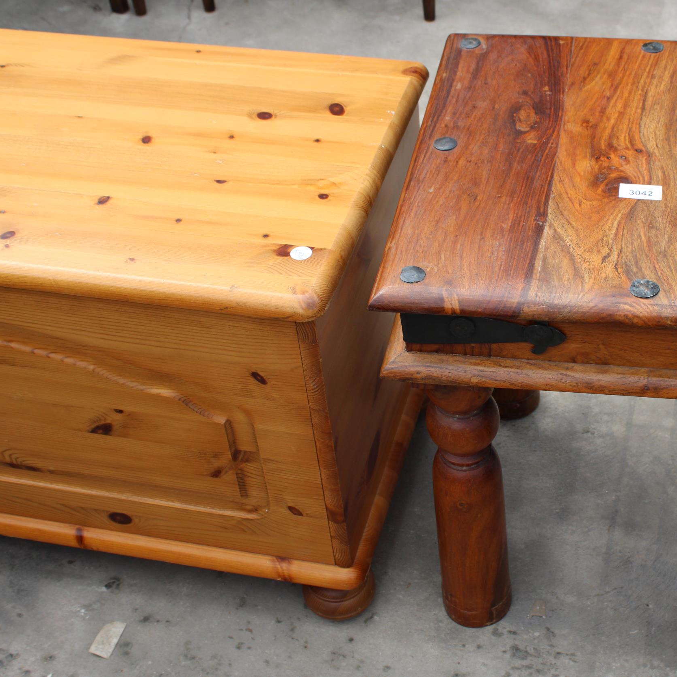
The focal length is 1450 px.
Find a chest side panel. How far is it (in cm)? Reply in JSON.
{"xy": [355, 377], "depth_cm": 161.2}
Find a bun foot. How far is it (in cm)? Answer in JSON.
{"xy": [340, 600], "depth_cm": 167.2}
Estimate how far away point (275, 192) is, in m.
1.500
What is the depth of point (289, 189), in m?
1.504
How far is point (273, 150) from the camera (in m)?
1.555
